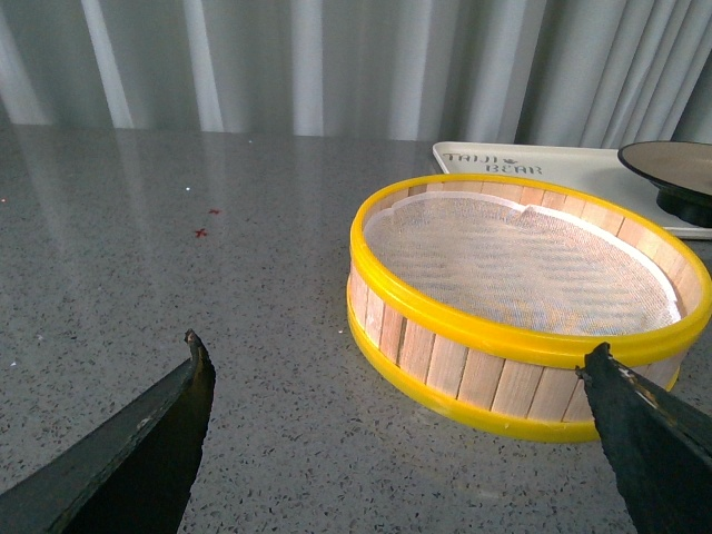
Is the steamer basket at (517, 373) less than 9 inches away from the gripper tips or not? Yep
